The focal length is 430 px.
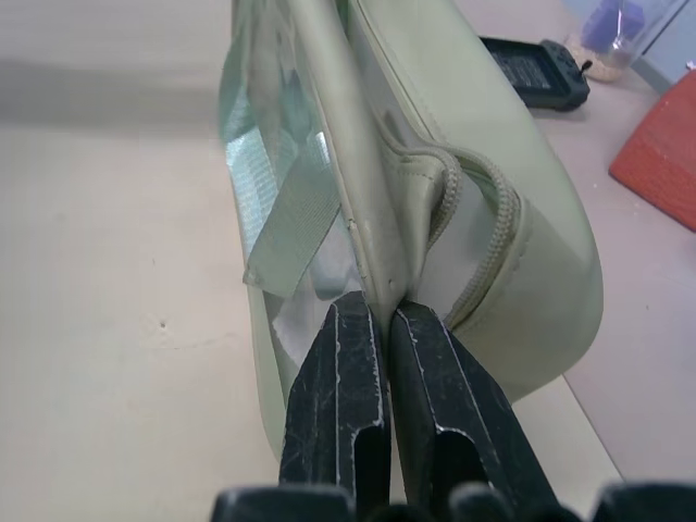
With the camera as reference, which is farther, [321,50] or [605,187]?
[605,187]

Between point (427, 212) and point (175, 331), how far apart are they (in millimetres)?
181

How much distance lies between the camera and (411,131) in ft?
0.394

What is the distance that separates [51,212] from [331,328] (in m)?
0.249

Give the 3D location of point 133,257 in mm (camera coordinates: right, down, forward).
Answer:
(-123, -2, 249)

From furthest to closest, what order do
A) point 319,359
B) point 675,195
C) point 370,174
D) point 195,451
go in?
point 675,195 > point 195,451 > point 370,174 > point 319,359

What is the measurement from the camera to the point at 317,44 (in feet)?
0.352

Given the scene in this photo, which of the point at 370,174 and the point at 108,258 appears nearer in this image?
the point at 370,174

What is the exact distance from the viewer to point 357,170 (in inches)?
3.63

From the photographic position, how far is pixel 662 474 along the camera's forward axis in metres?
0.250

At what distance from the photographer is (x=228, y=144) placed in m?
0.277

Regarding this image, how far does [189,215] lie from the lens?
276mm

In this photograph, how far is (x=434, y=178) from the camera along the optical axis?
0.096m

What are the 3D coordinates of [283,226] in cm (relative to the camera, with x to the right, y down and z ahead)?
(-1.9, -1.0, 13.2)

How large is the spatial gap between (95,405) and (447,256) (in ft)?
0.615

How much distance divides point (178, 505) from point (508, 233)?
181 mm

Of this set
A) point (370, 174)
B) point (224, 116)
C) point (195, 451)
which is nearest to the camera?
point (370, 174)

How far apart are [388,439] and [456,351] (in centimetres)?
2.0

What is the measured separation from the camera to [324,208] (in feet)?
0.352

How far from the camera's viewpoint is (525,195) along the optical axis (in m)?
0.107

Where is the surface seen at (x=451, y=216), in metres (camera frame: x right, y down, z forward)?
(0.025, -0.010, 0.101)

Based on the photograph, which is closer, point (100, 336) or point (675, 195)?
point (100, 336)

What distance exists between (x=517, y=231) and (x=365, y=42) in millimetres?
82
